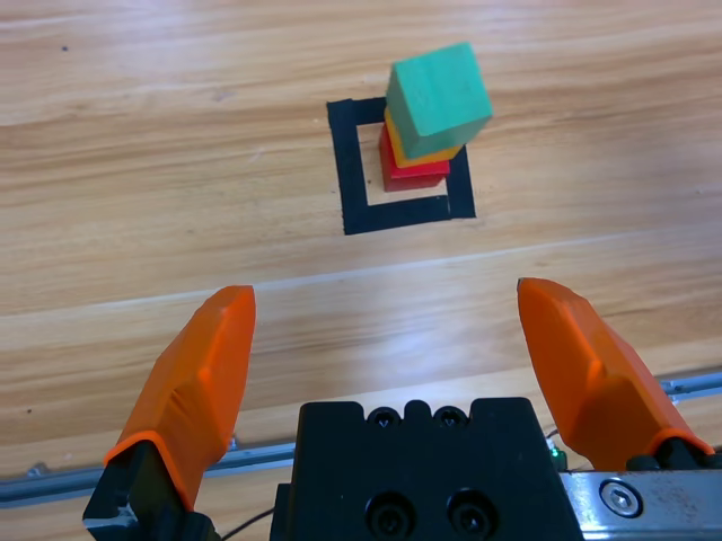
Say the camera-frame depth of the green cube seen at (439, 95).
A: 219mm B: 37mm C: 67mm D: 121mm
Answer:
A
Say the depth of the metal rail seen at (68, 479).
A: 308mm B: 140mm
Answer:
A
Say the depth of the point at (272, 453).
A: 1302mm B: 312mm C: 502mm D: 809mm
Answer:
B
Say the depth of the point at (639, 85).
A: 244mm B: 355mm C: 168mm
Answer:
B
